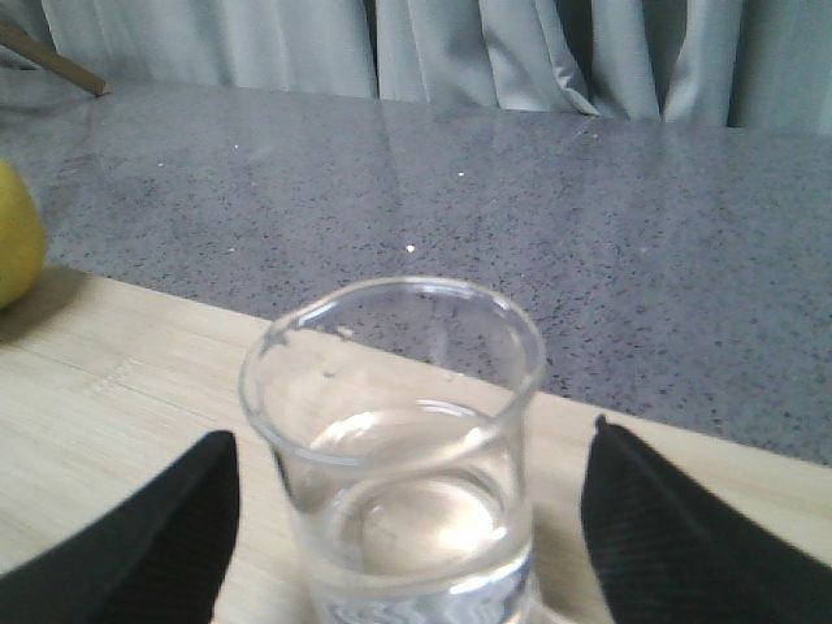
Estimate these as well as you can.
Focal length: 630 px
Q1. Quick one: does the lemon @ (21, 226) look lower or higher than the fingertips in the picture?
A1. higher

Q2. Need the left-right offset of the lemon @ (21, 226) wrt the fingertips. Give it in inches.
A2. 5.8 inches left

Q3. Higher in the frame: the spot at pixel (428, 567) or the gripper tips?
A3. the gripper tips

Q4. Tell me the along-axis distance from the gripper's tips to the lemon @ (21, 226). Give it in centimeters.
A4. 13.6 centimeters

